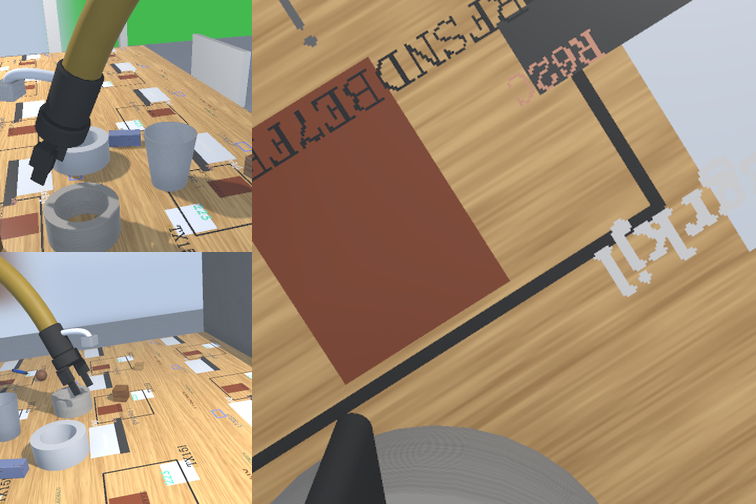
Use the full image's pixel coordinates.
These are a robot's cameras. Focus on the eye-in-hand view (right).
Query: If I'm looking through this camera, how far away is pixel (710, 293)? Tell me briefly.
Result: Close to 184 mm.
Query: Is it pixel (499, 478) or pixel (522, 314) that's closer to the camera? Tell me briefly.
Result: I'd say pixel (499, 478).
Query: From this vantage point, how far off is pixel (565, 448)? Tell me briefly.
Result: That's 185 mm.
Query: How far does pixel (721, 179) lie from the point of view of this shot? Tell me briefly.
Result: Roughly 183 mm from the viewpoint.
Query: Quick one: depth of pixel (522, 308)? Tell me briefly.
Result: Looks like 185 mm.
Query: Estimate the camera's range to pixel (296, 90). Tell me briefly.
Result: Its depth is about 185 mm.
